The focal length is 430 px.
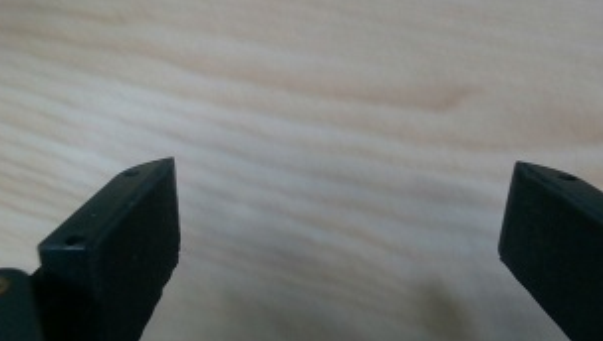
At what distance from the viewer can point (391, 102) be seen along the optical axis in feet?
0.492

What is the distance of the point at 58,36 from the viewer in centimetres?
16.6

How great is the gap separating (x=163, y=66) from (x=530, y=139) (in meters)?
0.131

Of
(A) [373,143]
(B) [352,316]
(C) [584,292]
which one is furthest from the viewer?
(A) [373,143]

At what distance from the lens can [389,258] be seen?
0.123 meters

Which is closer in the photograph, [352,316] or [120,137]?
[352,316]

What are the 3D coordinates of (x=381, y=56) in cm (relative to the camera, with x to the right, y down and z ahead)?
(3.0, -4.2, 16.0)

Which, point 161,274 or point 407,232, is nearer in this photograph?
point 161,274

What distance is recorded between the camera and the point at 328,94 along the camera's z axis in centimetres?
15.2

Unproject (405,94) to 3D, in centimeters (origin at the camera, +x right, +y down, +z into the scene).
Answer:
(3.7, -2.7, 15.2)

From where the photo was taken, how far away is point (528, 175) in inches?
3.49

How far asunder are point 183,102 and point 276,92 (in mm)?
33

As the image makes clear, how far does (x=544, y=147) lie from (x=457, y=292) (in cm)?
6.0

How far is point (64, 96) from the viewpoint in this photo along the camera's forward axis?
0.496ft

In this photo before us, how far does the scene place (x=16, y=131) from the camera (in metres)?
0.144

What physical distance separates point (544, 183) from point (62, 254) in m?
0.086

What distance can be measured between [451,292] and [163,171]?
8.3cm

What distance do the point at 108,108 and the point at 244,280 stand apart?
0.258ft

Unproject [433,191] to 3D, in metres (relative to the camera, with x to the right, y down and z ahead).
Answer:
(0.041, 0.006, 0.133)

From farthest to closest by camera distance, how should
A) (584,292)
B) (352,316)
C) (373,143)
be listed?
(373,143) > (352,316) > (584,292)

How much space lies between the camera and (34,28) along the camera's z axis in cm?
16.8

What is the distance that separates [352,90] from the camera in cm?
15.3
